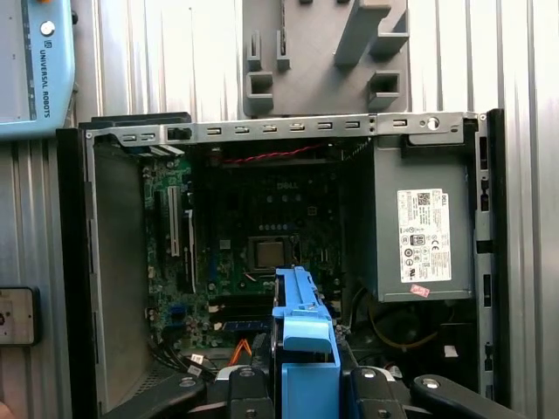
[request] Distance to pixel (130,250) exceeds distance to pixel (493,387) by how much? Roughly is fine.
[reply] about 113 mm
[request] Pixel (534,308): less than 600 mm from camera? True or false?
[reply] true
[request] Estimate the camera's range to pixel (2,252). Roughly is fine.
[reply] about 453 mm
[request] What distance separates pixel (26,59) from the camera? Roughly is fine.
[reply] about 413 mm
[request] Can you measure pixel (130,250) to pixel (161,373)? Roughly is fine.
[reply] about 156 mm
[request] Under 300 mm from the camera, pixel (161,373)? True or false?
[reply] false
